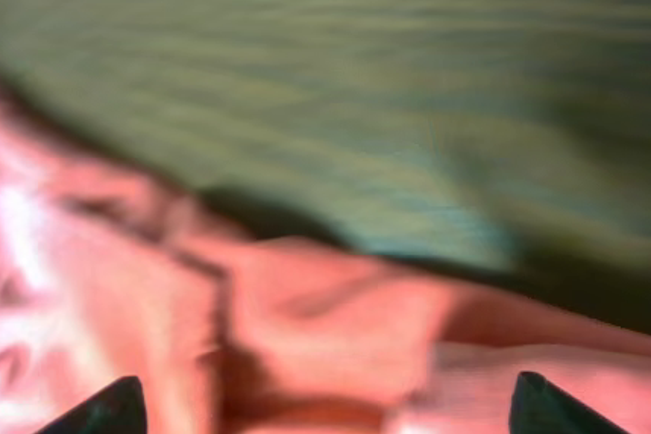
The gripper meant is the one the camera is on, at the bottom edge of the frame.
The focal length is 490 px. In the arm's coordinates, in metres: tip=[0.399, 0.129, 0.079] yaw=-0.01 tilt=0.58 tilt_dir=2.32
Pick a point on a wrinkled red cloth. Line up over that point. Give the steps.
Wrinkled red cloth: at (91, 283)
Where the gripper would land: (419, 335)
Error right in the image ~ -0.139 m
Error up in the image ~ 0.011 m
Image right, in the arm's axes = (cos(yaw), sin(yaw)) = (cos(-0.01), sin(-0.01)) = (1.000, -0.010)
Image up, in the arm's axes = (-sin(yaw), cos(yaw)) = (0.010, 1.000)
Move = error right * image right + error up * image up = -0.139 * (1.000, -0.010) + 0.011 * (0.010, 1.000) = (-0.139, 0.012) m
Goal = tip + move = (0.399, 0.129) + (-0.139, 0.012) = (0.260, 0.141) m
Distance to move = sqrt((-0.139)**2 + 0.012**2) = 0.140 m
Already lined up (within 0.02 m)? 0.140 >= 0.02, so no
